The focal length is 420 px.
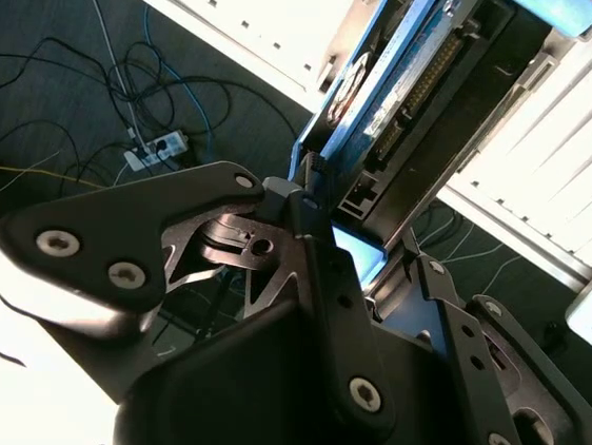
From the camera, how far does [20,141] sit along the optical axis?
4.892 feet

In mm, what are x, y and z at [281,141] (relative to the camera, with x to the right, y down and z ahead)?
(-47, -268, 1382)

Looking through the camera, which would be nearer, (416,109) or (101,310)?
(101,310)

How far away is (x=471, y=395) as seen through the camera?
0.265 feet

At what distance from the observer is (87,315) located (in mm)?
67

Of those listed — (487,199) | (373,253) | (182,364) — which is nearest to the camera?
(182,364)

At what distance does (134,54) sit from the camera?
1300 millimetres

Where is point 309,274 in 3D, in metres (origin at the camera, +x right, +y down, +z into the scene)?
(0.003, 0.011, 0.090)

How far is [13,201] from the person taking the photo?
5.320 feet

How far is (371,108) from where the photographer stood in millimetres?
154

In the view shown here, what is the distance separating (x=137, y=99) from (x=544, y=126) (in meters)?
1.255

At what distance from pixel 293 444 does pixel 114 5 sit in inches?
57.54

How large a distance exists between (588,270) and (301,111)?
0.964 m

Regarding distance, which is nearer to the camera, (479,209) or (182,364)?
(182,364)

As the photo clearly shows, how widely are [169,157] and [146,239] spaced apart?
4.739 ft

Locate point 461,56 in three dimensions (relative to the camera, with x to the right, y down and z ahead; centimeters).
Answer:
(4.9, -4.9, 12.0)

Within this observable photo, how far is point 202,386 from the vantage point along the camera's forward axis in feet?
0.203

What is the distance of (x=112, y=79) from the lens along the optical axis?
1.348 meters

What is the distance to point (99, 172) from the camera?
1526 mm

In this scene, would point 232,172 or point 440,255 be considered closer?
point 232,172

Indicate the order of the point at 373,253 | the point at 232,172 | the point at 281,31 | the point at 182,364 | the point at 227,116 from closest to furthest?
the point at 182,364 < the point at 232,172 < the point at 373,253 < the point at 281,31 < the point at 227,116

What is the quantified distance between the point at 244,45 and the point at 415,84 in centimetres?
37.4

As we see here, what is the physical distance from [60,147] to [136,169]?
0.284 metres
